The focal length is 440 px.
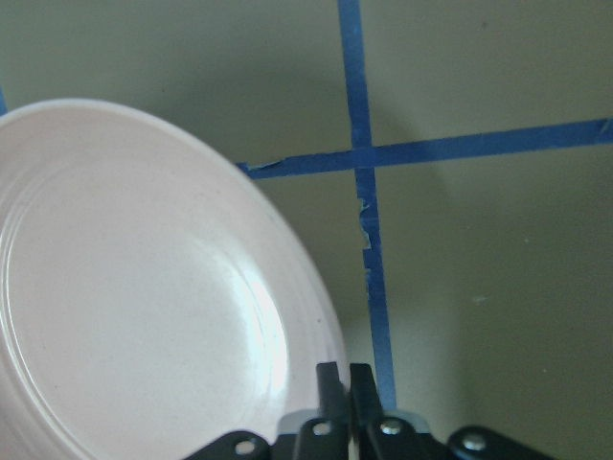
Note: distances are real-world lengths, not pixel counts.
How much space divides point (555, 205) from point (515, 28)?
0.252 ft

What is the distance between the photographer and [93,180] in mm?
186

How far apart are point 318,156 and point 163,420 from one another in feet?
0.478

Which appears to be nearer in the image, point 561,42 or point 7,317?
point 561,42

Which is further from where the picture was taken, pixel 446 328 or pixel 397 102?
pixel 446 328

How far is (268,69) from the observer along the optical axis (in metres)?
0.224

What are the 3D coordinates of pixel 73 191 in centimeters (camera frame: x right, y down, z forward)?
(-10.1, -1.7, 18.9)

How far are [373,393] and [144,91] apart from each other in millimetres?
209

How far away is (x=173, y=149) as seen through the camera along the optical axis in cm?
17.5

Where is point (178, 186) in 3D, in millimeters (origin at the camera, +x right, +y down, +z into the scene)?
(-53, -19, 182)

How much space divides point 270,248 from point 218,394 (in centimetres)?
6.9

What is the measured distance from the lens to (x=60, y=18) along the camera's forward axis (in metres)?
0.260

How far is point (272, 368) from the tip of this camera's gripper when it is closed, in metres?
0.043

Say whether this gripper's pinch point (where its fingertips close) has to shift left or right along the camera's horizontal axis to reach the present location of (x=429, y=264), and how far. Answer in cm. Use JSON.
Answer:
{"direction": "right", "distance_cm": 4.8}

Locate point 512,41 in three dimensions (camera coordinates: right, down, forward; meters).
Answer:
(0.085, -0.079, 0.184)

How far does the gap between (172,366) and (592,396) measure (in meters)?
0.197

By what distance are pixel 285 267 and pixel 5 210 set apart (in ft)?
0.423

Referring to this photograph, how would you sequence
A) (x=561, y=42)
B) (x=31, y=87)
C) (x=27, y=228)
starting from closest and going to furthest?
(x=561, y=42)
(x=27, y=228)
(x=31, y=87)

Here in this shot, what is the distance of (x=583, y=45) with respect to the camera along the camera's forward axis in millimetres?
176

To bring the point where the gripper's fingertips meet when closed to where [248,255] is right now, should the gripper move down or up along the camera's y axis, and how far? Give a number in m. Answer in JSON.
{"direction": "up", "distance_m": 0.047}

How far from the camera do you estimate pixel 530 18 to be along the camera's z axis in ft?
0.591

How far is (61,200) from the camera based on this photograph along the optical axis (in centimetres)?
19.2

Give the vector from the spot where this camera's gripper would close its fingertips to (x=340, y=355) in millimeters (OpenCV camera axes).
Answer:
(0, -10, 10)

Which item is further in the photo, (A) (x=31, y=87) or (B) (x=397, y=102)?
(A) (x=31, y=87)

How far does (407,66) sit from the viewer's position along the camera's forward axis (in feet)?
0.660

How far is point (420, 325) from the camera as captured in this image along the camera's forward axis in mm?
231

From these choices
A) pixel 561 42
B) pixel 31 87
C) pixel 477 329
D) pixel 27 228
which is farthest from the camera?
pixel 31 87
